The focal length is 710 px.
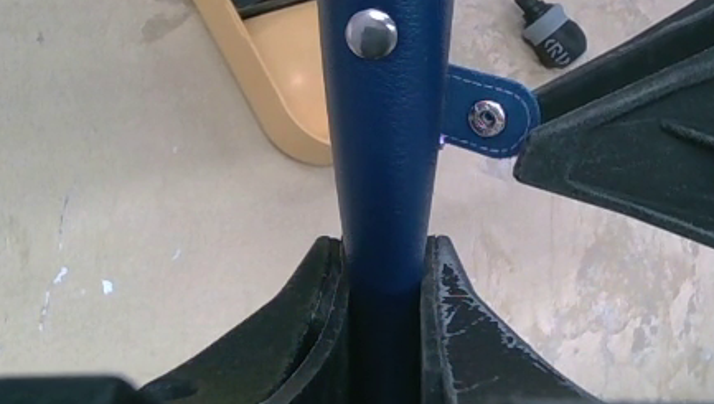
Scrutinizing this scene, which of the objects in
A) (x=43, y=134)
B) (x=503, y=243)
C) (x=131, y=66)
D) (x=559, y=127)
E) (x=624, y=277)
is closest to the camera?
(x=559, y=127)

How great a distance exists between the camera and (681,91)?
0.508 ft

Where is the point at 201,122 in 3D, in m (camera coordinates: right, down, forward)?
(-0.088, -0.046, 0.415)

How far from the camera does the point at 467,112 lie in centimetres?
15.8

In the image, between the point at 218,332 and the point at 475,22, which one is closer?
the point at 218,332

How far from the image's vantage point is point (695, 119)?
0.156 meters

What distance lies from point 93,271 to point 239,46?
141mm

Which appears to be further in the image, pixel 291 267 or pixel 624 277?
pixel 624 277

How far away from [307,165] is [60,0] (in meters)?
0.165

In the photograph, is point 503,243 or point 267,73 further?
point 503,243

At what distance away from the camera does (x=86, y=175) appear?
0.380 m

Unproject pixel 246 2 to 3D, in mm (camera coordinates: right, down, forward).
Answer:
(-65, -118, 417)

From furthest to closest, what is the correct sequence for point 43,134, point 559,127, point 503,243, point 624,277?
point 624,277 > point 503,243 > point 43,134 > point 559,127

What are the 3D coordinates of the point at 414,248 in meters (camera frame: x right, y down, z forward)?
(0.009, 0.007, 0.107)

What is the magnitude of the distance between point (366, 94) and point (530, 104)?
0.237 ft

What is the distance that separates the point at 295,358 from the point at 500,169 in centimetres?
43.8

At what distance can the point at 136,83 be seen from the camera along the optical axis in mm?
404

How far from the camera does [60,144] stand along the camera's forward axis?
37.8cm

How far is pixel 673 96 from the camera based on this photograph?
156 millimetres

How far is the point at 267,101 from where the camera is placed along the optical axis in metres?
0.405

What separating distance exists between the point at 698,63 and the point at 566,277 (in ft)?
1.221

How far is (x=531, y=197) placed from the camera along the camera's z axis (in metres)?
0.512

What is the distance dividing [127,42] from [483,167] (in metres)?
0.248
